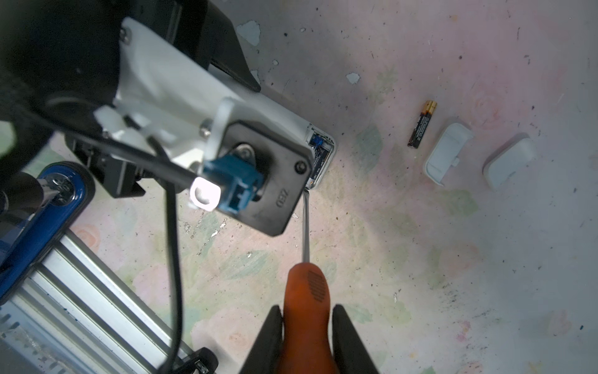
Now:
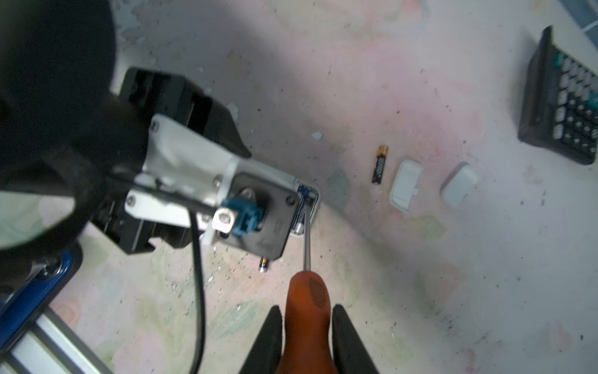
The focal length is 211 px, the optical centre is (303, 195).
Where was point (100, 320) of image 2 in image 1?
[118, 248]
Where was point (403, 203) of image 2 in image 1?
[437, 174]
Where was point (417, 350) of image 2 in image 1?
[416, 315]
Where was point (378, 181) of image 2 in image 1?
[416, 145]
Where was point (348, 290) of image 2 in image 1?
[359, 254]
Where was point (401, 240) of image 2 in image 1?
[425, 213]
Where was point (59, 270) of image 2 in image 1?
[74, 197]
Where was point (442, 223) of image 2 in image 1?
[475, 201]
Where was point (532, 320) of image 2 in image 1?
[538, 306]
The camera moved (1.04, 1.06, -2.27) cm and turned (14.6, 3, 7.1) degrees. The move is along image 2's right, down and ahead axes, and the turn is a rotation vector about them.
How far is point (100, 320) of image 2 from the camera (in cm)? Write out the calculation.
Match in image 1: (118, 248)
Lens distortion: small, but non-square pixels can throw off triangulation
Depth by eye ≈ 20.5 cm
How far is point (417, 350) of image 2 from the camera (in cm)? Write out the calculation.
Match in image 1: (416, 315)
Lens distortion: small, but non-square pixels can throw off triangulation
Depth by eye ≈ 24.4 cm
